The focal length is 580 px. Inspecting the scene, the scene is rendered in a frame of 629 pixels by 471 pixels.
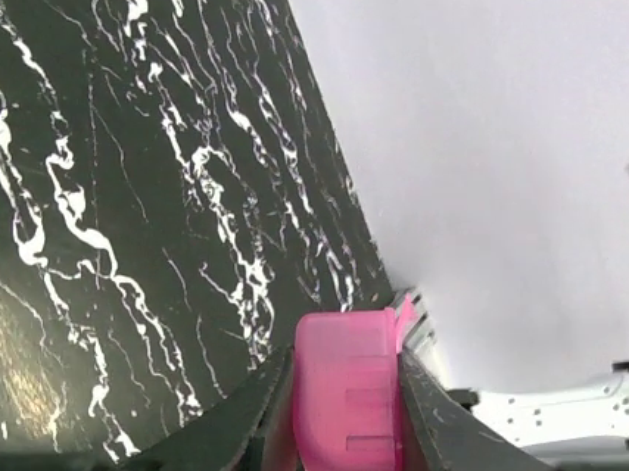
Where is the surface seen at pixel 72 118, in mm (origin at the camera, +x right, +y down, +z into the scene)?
(-167, -80, 415)

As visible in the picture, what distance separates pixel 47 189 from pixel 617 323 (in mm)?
665

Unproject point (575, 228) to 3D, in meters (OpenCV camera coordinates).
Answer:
(0.325, -0.009, 0.699)

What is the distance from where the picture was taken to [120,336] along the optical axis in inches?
15.73

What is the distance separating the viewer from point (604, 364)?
2.399 feet

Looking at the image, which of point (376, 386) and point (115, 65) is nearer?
point (376, 386)

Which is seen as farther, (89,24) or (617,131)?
(617,131)

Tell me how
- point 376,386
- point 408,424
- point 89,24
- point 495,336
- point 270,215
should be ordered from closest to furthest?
1. point 408,424
2. point 376,386
3. point 89,24
4. point 270,215
5. point 495,336

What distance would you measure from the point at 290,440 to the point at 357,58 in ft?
2.31

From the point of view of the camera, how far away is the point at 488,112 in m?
0.71

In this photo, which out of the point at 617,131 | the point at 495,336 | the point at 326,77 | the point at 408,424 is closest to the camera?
the point at 408,424

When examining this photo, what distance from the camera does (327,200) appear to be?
677 mm

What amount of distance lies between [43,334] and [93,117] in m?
0.16

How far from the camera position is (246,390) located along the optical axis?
107 mm

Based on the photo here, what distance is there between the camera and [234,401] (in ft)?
0.33

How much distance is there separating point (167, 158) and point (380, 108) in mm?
368

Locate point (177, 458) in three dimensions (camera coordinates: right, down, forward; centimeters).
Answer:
(-1.8, 3.0, 7.5)

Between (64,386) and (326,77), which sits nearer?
(64,386)

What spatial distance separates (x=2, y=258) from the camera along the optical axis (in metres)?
0.35

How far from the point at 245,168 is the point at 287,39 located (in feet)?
0.69

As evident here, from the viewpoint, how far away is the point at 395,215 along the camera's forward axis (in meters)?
0.80

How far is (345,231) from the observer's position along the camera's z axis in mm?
692

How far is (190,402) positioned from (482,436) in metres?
0.38
